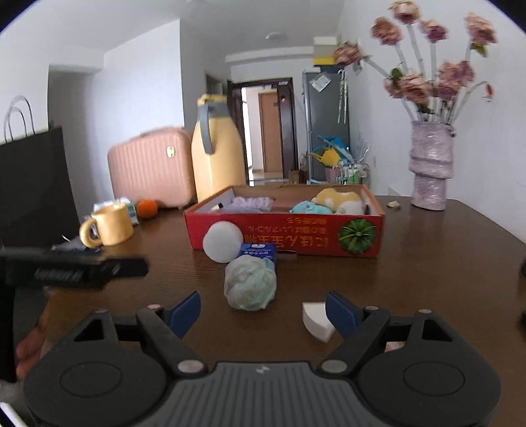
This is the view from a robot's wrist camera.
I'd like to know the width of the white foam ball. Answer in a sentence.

I'd say 6.0 cm.

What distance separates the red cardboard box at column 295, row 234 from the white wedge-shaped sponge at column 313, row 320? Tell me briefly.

Looks like 17.1 cm.

